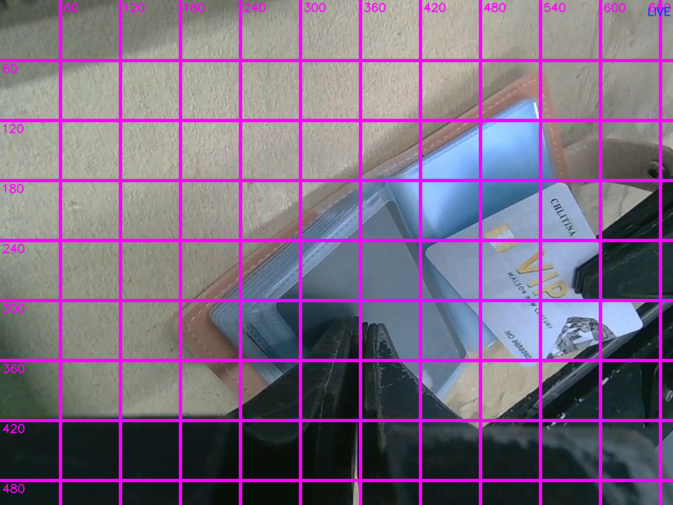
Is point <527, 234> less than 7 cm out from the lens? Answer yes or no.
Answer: No
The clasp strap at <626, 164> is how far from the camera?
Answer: 17.2 cm
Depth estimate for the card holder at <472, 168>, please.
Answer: 16.3 cm
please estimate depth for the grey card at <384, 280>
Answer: 15.4 cm
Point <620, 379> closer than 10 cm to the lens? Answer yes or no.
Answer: No
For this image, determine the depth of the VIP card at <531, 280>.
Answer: 16.6 cm
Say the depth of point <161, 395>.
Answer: 15.2 cm
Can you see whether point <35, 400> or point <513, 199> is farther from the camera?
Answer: Point <513, 199>
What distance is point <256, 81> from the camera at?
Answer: 13.6 cm
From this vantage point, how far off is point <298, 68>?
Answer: 14.1 cm
